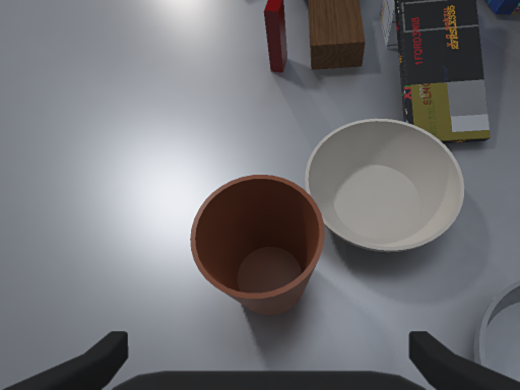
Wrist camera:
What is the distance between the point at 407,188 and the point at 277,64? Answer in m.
0.18 m
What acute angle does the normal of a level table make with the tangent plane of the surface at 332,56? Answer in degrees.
0 deg
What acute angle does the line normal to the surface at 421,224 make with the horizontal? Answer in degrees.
41 deg
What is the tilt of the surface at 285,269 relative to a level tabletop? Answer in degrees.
0 deg
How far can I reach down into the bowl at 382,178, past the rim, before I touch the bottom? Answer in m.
0.03 m
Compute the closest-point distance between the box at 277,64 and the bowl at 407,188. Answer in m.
0.12 m
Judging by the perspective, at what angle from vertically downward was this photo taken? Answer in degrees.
30 deg
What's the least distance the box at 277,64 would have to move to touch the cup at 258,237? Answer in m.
0.18 m
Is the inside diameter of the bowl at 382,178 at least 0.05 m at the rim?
Yes
